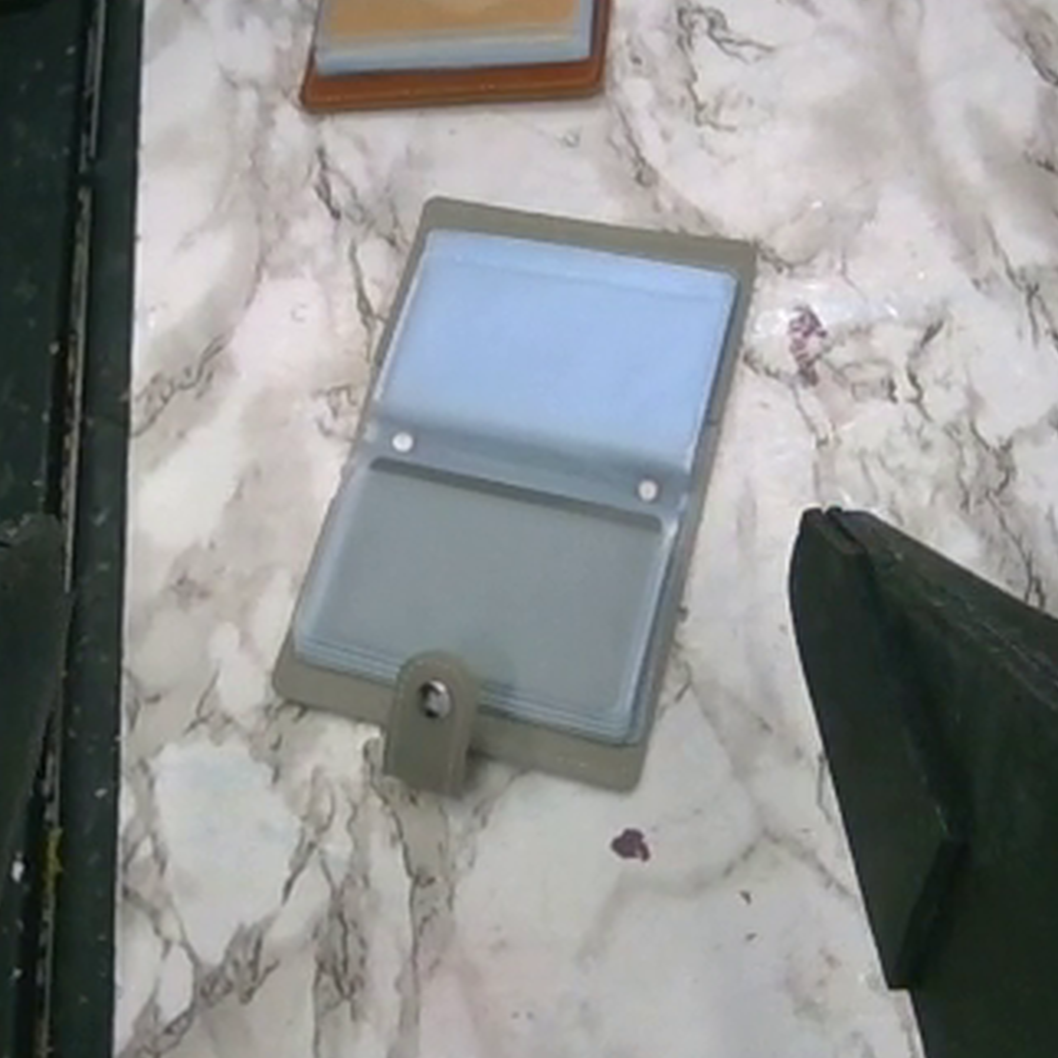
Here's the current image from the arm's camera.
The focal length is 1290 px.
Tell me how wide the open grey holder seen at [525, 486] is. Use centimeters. 9.9 centimeters
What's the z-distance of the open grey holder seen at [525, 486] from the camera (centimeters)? 35.7 centimeters
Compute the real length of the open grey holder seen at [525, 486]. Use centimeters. 17.2 centimeters
